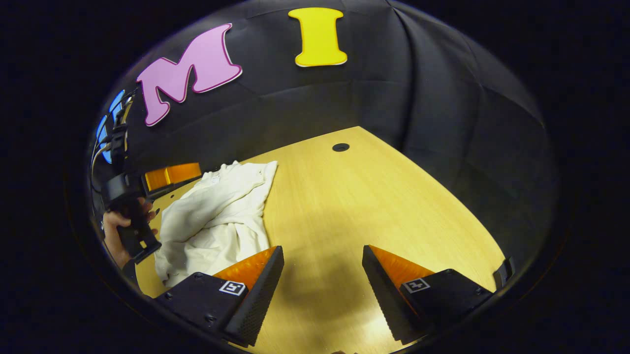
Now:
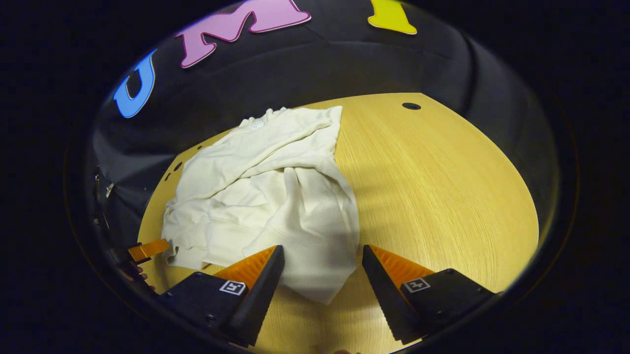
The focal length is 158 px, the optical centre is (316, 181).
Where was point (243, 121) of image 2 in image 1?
[204, 174]
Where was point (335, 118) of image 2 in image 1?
[269, 175]
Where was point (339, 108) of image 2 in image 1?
[274, 163]
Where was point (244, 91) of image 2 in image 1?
[201, 149]
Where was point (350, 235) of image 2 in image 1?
hidden
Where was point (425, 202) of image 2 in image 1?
[322, 244]
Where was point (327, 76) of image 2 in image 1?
[265, 130]
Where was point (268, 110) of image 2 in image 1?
[223, 165]
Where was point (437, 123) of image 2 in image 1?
[360, 162]
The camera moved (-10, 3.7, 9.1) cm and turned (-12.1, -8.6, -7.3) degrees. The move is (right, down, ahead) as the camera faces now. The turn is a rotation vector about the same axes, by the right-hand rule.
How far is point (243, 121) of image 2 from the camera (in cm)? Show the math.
Match in image 1: (204, 174)
Lens distortion: too large to triangulate
Depth: about 47.7 cm
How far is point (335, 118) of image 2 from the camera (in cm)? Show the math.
Match in image 1: (269, 175)
Lens distortion: too large to triangulate
Depth: about 33.8 cm
